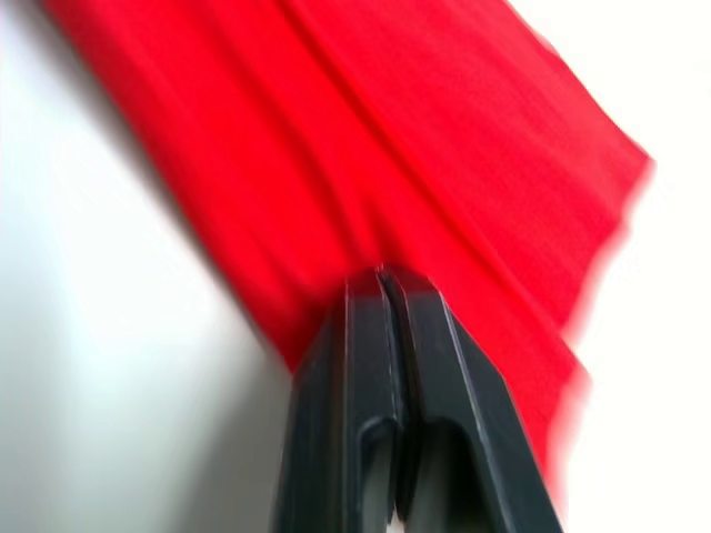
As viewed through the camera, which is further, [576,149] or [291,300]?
[576,149]

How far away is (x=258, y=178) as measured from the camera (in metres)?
0.093

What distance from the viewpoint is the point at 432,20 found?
13.4 centimetres

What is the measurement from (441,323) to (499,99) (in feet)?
0.307

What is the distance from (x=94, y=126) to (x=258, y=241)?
4.4 cm

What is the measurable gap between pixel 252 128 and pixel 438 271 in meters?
0.053

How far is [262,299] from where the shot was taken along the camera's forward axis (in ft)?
0.287

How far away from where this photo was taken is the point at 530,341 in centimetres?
10.3

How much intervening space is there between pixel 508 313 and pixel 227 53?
0.295 feet

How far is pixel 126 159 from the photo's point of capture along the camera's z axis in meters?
0.091

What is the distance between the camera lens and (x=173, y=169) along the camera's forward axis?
8.9 centimetres

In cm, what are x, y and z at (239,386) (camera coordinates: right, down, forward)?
(-2.3, 2.4, 8.6)

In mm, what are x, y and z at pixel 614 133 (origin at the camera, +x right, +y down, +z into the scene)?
(99, -50, 166)

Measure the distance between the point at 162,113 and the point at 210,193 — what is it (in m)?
0.020

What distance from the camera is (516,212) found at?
0.382 feet

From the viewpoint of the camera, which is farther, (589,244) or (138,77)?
(589,244)

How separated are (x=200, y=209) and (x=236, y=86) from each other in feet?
0.104

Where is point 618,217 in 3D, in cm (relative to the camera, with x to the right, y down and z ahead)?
(8.4, -1.5, 13.9)

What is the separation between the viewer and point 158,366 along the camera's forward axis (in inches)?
3.31

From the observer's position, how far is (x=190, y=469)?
0.078 m

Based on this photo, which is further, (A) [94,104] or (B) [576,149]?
(B) [576,149]
